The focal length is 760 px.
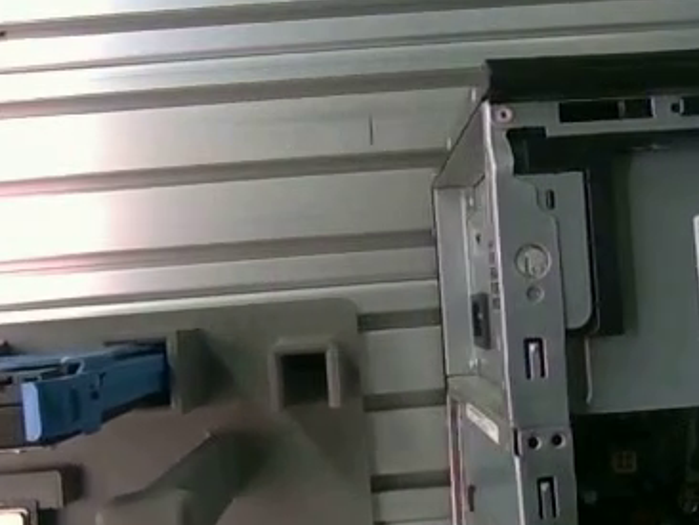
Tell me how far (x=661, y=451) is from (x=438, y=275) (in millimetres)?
135

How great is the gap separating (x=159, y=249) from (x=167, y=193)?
2.8cm

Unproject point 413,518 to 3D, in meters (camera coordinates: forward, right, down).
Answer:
(0.371, 0.032, 0.127)

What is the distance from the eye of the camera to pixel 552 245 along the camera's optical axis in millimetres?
207

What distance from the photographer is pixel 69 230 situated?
385mm

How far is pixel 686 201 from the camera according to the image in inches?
8.64

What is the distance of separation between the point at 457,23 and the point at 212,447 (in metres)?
0.240

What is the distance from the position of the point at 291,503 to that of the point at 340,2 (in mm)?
252

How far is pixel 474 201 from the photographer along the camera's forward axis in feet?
1.118

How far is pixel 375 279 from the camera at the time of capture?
1.247 feet

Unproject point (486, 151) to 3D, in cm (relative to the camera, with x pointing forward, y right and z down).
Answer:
(21.6, 3.9, -3.2)

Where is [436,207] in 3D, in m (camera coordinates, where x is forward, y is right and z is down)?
(0.372, 0.043, -0.027)

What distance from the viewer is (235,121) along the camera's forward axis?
38.6cm

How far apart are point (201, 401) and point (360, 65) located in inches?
7.29

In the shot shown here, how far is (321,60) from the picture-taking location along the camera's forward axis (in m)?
0.387

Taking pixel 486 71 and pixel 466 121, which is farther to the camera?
pixel 466 121

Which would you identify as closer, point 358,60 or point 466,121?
point 466,121

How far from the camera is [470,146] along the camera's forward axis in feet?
0.894

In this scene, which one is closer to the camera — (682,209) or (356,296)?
(682,209)

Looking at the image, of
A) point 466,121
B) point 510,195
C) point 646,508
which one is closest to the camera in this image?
point 510,195

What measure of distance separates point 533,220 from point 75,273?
25.8cm

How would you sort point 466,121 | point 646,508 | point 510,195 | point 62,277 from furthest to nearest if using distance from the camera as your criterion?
point 62,277, point 646,508, point 466,121, point 510,195

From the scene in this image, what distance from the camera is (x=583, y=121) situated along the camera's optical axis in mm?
212
